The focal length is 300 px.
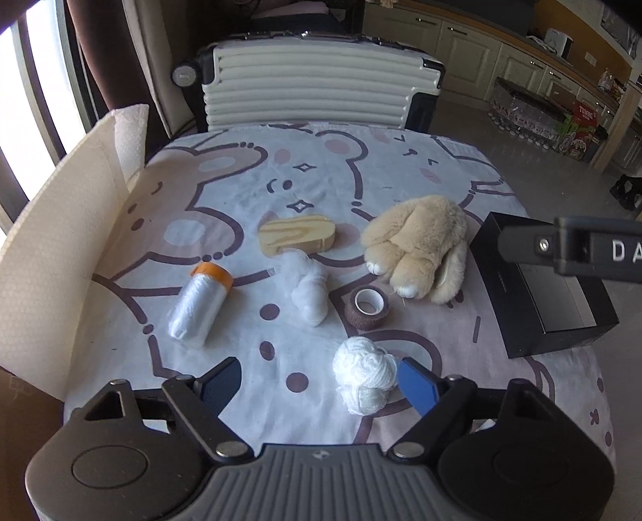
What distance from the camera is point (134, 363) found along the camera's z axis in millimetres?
278

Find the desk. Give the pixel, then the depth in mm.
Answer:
(321, 168), 466 mm

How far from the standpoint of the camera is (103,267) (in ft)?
1.154

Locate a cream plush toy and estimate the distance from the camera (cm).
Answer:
(417, 249), 30.4 cm

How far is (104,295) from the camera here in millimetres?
326

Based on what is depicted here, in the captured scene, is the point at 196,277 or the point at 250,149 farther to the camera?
the point at 250,149

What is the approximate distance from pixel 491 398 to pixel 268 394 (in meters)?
0.224

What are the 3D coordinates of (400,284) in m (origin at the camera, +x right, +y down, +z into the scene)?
(0.087, -0.010, 0.318)

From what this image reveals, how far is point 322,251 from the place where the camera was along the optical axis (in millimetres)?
368

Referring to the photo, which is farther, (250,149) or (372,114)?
(372,114)

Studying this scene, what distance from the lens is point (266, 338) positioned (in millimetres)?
303

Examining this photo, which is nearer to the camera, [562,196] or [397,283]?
[397,283]

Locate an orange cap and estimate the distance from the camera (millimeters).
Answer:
(215,272), 300 millimeters

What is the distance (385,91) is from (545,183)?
2.931 ft

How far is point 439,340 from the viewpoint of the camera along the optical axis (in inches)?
12.29

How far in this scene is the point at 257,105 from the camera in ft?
1.640

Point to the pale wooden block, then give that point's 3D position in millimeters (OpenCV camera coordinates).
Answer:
(297, 239), at (-27, -64, 349)

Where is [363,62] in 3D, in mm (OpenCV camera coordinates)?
(82, -437, 440)

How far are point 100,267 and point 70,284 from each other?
7.2cm

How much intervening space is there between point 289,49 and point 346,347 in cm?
51.8

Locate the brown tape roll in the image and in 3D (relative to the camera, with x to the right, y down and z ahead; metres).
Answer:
(366,307), at (0.051, 0.015, 0.323)

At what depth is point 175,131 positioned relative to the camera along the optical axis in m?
0.524
